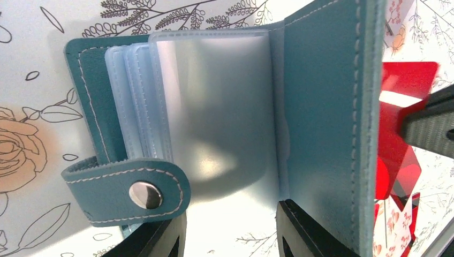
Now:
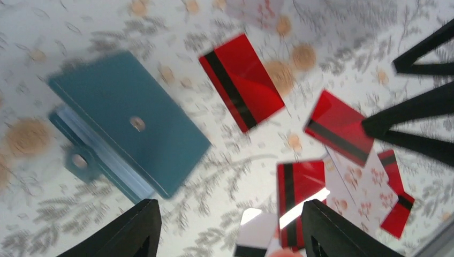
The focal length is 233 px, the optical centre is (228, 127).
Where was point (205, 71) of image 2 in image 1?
hidden
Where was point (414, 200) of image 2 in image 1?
[415, 239]
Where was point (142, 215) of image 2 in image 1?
on the gripper
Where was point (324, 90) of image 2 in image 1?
hidden
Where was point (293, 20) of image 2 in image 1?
[407, 35]
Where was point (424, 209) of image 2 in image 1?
[417, 246]
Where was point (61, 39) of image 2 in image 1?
out of view
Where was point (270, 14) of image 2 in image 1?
[395, 19]
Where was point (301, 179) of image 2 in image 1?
hidden
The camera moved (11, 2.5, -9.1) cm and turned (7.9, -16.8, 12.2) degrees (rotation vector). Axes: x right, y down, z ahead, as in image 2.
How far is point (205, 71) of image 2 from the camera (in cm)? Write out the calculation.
Same point in image 1: hidden, so can't triangulate
Estimated depth ~ 21.6 cm
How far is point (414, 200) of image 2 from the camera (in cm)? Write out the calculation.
Same point in image 1: (415, 239)
Lens distortion: small
Without the rotation = (415, 239) rotated by (-7.9, 16.8, -12.2) degrees = (637, 265)
Shift in x = 637 - 414 = 223 px
Pixels from centre = 637 - 228 = 409 px
Depth = (focal length * move right - pixels from centre * move ahead) / shift = (233 * 11 - 409 * (-9.1)) / 223 = (2563 - (-3721.9)) / 223 = 6284.9 / 223 = 28.2 cm
